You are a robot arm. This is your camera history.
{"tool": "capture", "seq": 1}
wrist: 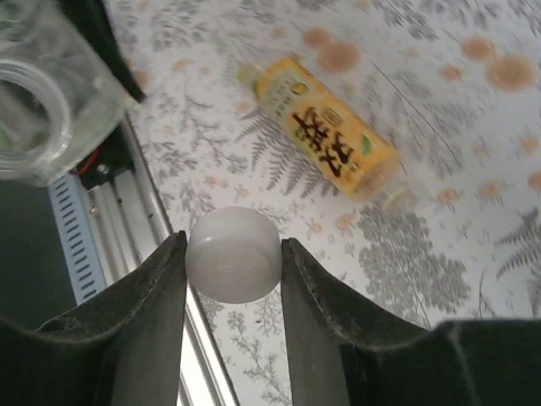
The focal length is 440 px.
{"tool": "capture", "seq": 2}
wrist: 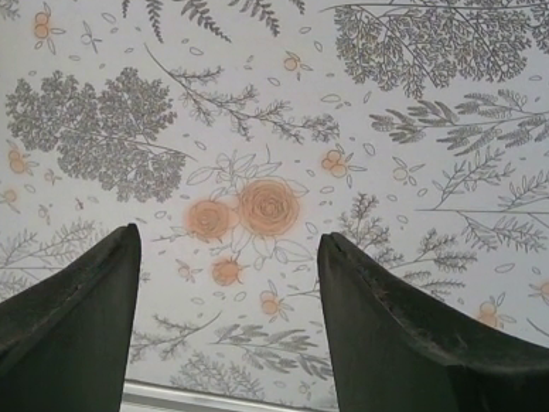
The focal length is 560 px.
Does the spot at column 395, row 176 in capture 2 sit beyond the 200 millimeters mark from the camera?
Yep.
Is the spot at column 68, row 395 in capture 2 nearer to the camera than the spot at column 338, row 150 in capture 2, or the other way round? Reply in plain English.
The spot at column 68, row 395 in capture 2, I think.
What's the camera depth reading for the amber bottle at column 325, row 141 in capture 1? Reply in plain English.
Approximately 405 millimeters.
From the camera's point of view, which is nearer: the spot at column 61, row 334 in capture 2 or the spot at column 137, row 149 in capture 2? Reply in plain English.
It looks like the spot at column 61, row 334 in capture 2 is nearer.
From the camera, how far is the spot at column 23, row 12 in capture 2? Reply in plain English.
Estimated at 341 millimeters.
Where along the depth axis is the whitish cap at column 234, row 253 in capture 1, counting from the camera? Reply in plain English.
About 136 millimeters.
